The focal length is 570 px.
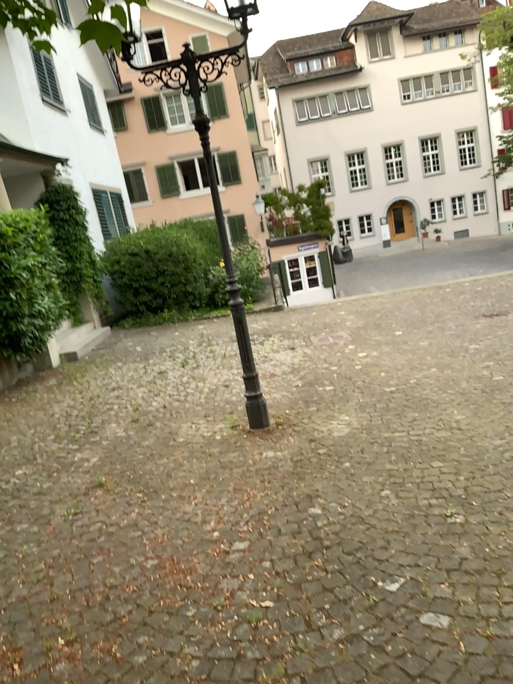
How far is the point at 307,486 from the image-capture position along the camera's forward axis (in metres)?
3.60

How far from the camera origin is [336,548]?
9.23 feet

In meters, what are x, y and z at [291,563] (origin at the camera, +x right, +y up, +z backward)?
(0.16, -1.07, -2.74)

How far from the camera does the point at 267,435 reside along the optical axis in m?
4.70

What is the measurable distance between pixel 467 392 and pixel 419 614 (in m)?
3.09

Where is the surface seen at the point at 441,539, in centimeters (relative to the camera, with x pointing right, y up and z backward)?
(87, -95, -272)

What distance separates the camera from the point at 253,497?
3566 mm

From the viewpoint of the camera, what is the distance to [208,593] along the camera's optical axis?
2.62m

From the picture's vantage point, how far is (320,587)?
8.23 ft

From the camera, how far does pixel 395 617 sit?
223 centimetres

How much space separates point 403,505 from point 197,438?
2217 millimetres

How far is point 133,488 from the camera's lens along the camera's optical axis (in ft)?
13.2

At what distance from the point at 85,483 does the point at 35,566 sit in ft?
3.72

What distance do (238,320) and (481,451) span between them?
2.05 meters

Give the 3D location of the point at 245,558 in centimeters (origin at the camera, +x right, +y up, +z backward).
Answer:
(-6, -109, -286)

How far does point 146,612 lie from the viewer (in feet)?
8.38

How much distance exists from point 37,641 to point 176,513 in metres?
1.16
